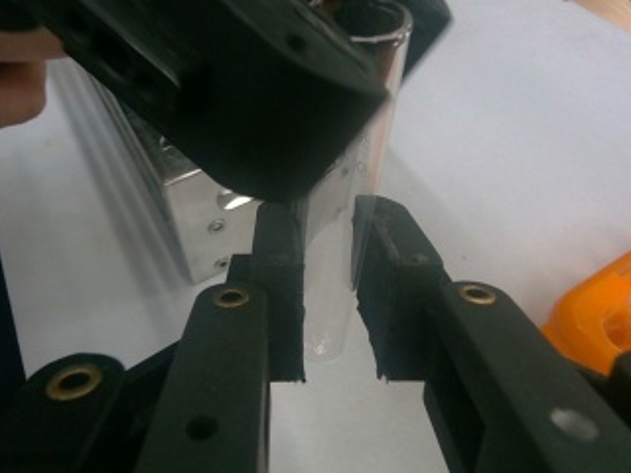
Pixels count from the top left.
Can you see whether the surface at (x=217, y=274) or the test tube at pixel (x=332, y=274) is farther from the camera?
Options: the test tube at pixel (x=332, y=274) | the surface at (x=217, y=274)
the surface at (x=217, y=274)
